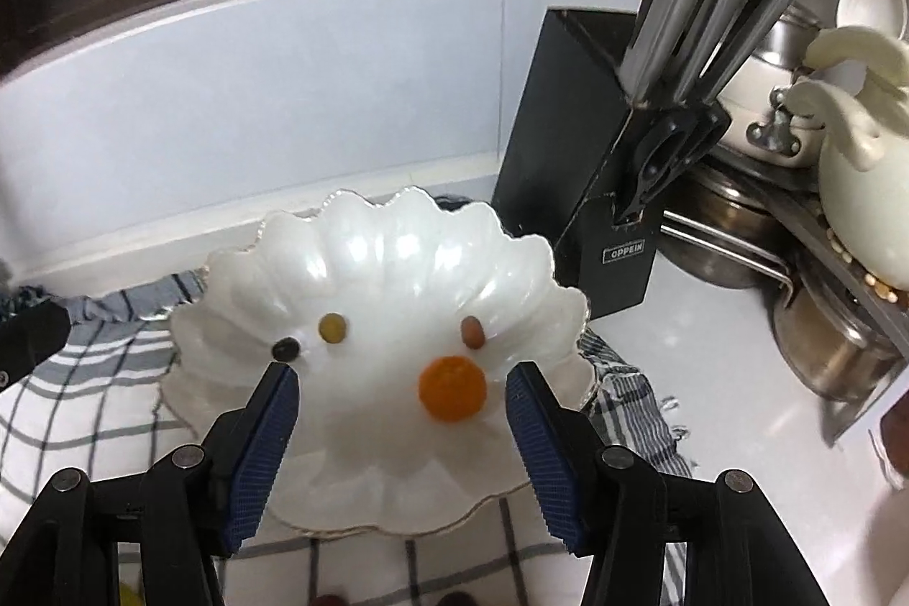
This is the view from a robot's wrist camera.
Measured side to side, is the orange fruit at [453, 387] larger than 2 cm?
yes
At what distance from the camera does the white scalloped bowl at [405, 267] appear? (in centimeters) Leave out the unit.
37.4
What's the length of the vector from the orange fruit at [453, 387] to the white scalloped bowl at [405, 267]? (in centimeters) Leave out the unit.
13.1
